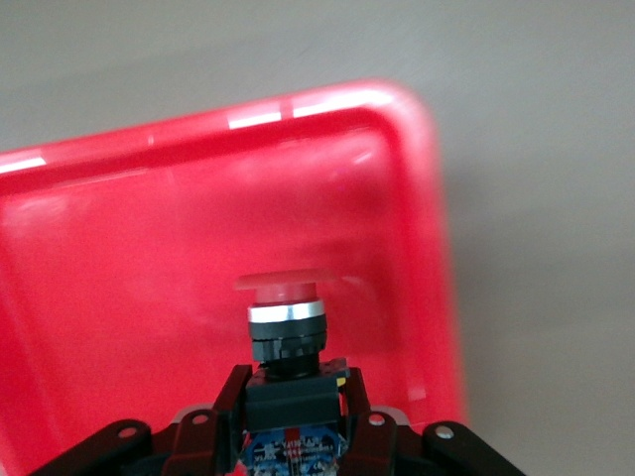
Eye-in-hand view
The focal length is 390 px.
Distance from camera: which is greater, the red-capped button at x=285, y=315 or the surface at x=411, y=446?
red-capped button at x=285, y=315
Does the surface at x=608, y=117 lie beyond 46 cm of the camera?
no
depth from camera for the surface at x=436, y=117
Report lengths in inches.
9.2
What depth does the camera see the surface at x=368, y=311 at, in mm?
263
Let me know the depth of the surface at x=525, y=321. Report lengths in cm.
25.7
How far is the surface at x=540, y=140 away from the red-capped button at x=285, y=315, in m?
0.194
